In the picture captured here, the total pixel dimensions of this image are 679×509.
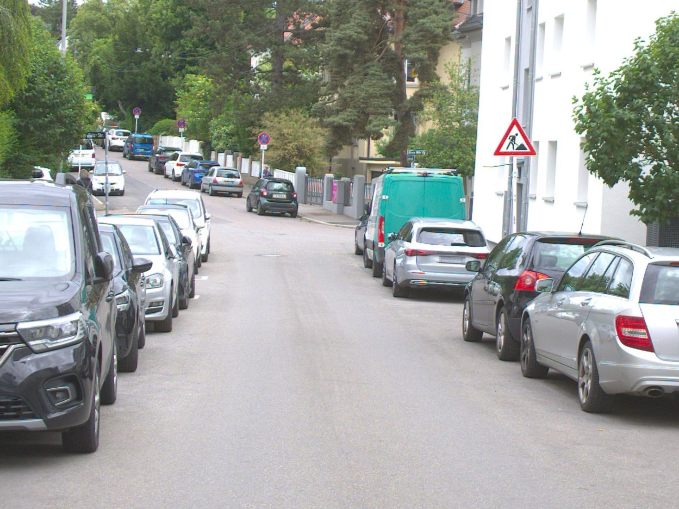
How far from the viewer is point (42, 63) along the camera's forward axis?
3534cm

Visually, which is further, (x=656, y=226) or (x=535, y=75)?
(x=535, y=75)

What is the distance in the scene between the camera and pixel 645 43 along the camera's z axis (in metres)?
29.0

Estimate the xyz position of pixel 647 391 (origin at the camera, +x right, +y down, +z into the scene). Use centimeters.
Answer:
(244, 108, 1256)

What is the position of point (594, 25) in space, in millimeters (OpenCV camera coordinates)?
(5115, -4554, 31709)

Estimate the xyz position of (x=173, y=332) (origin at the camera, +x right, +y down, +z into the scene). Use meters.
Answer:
(-2.13, 1.00, 20.38)

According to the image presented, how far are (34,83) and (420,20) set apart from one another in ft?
99.1

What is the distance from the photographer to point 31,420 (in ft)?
30.6

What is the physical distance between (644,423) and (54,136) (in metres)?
29.6

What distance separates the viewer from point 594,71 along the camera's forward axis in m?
31.5

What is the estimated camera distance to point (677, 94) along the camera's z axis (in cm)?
2600

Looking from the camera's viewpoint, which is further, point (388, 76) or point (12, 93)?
point (388, 76)

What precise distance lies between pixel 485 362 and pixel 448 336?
355 centimetres

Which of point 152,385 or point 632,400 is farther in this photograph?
point 152,385

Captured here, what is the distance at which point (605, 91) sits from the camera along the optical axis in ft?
99.7

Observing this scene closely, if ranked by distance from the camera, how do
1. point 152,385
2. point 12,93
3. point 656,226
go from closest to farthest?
point 152,385 → point 656,226 → point 12,93

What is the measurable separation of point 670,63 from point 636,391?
46.9ft

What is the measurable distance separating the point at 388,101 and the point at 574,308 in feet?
159

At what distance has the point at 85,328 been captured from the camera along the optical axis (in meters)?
9.80

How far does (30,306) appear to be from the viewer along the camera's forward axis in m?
9.64

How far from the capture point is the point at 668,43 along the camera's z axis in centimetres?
2892

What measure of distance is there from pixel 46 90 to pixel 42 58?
10.3 ft

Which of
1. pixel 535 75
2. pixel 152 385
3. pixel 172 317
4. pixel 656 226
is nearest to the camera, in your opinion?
pixel 152 385
